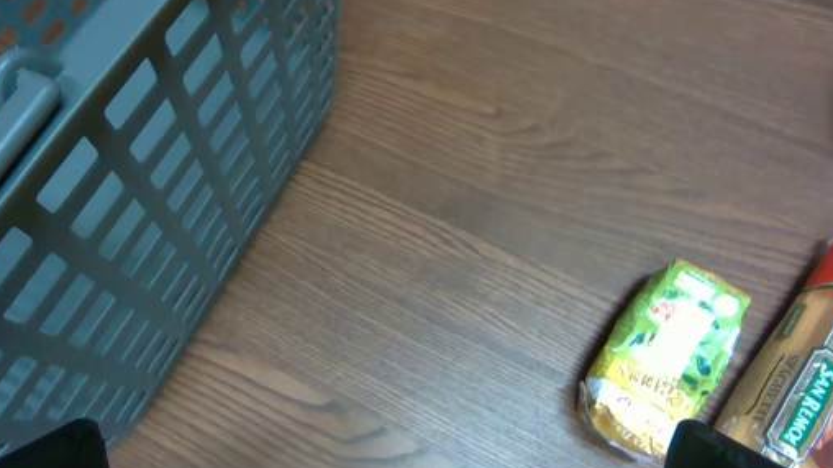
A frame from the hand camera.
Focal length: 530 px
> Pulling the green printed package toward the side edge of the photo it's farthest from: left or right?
Left.
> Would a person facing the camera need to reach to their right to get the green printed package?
No.
